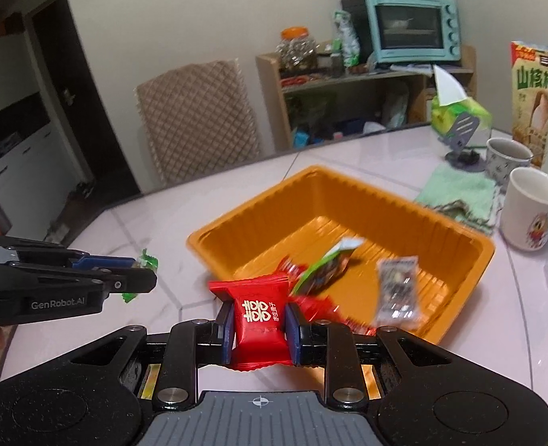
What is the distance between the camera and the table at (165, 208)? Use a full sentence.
The camera is separated from the table at (165, 208) by 55.5 centimeters.
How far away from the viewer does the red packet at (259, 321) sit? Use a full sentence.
The image puts the red packet at (259, 321) at a depth of 12.9 centimeters.
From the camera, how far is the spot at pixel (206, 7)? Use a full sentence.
The spot at pixel (206, 7) has a depth from the camera of 104.2 centimeters.
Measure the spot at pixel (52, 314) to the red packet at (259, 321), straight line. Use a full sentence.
The distance of the spot at pixel (52, 314) from the red packet at (259, 321) is about 10.3 centimeters.
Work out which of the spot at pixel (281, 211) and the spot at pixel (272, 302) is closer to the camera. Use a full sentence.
Depth-wise, of the spot at pixel (281, 211) and the spot at pixel (272, 302), the nearer is the spot at pixel (272, 302).
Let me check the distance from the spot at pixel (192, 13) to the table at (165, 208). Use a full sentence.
The spot at pixel (192, 13) and the table at (165, 208) sit about 102.9 centimeters from each other.
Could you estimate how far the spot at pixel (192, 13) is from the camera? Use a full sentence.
The range from the camera to the spot at pixel (192, 13) is 104.6 centimeters.
